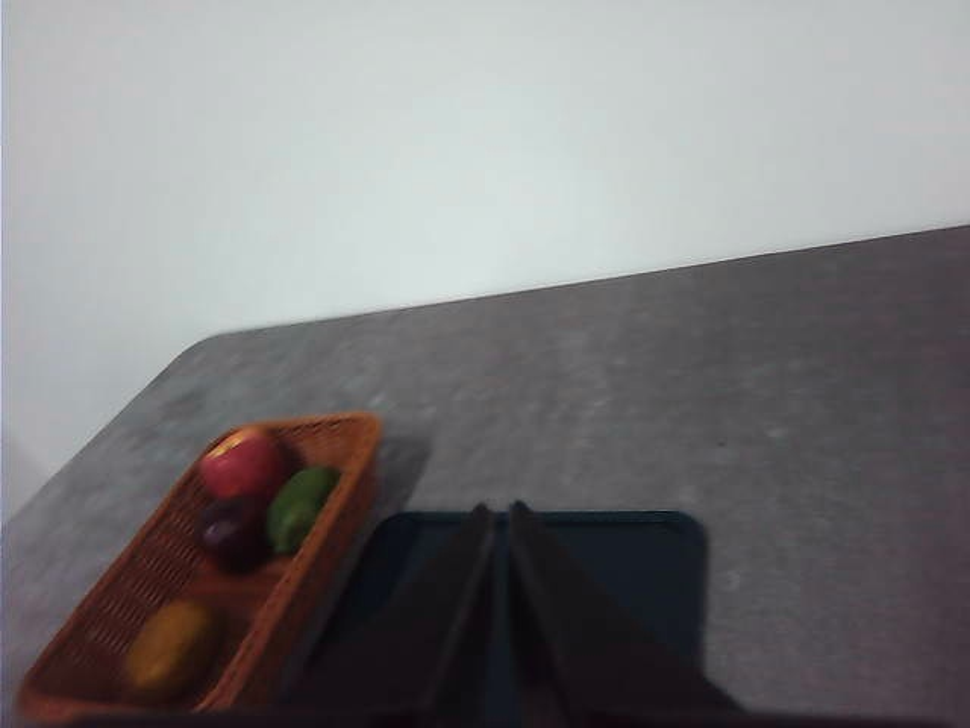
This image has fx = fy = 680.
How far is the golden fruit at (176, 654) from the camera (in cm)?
49.7
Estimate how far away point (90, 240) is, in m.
1.00
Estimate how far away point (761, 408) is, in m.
0.55
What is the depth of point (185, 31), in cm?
77.6
